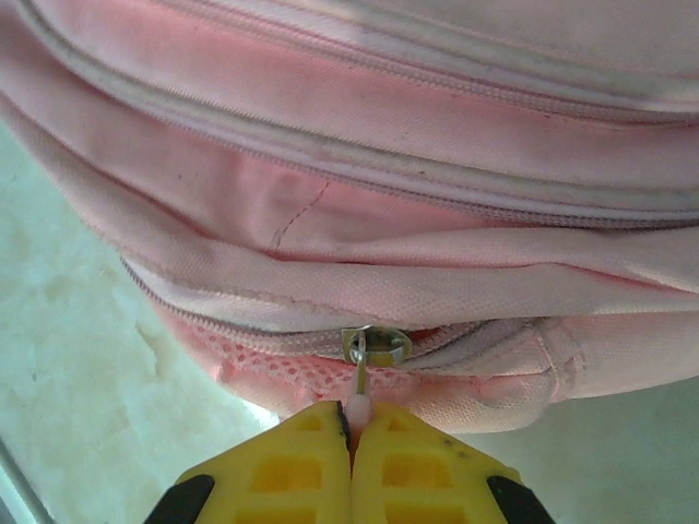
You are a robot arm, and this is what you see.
| depth reading for the metal slider at 377,345 | 9.9 centimetres |
| nearer of the spot at pixel 97,447 and the spot at pixel 342,286 | the spot at pixel 342,286 |
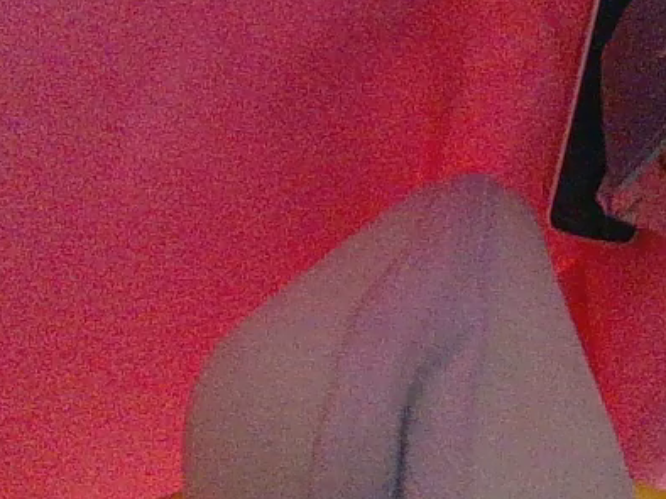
| depth reading for the pale green pouch at 399,401 | 6.1 centimetres |
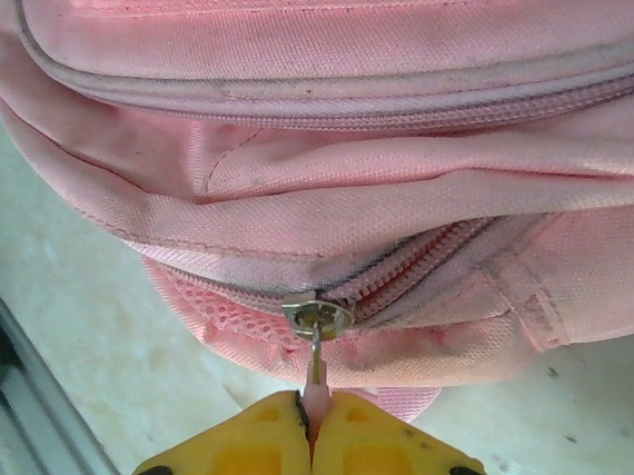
| depth reading for the slider at 317,317 | 9.6 centimetres |
